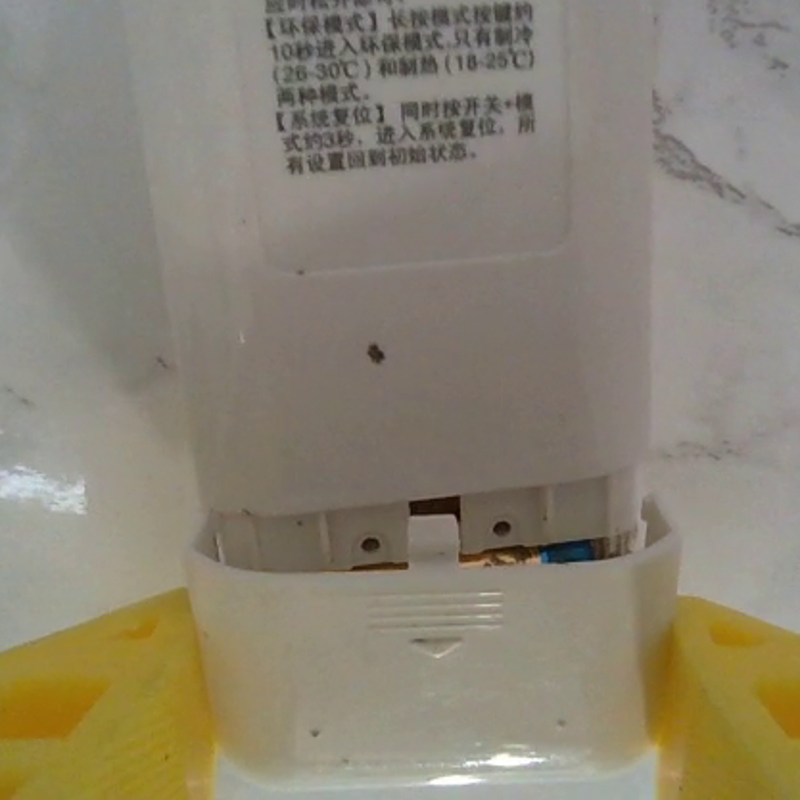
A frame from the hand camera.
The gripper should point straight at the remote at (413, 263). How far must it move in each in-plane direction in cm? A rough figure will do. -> 0 cm left / 5 cm up
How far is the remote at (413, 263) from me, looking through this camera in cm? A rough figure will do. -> around 7 cm
